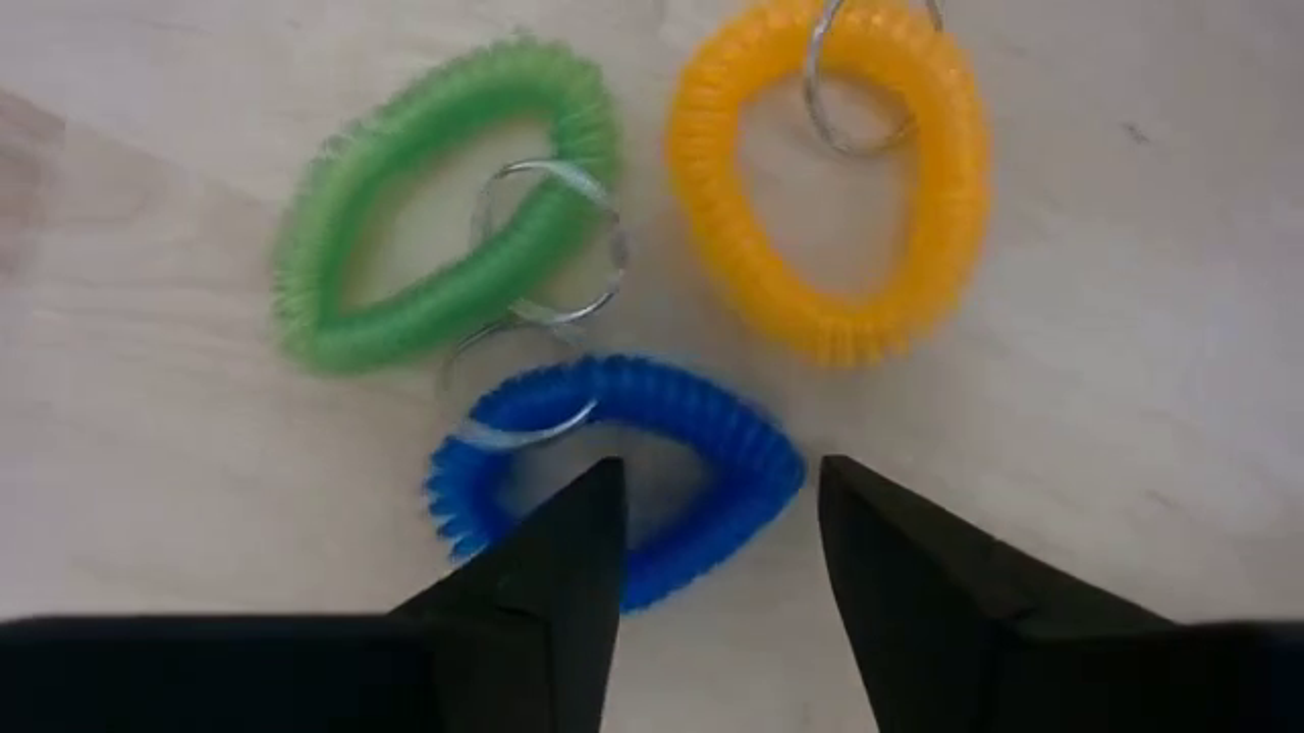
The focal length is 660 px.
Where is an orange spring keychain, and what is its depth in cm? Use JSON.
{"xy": [881, 47], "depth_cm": 9.1}
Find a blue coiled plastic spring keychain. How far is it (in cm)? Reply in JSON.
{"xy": [640, 393], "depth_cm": 9.9}
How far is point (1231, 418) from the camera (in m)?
0.11
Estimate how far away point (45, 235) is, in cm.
10.3
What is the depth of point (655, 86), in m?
0.10
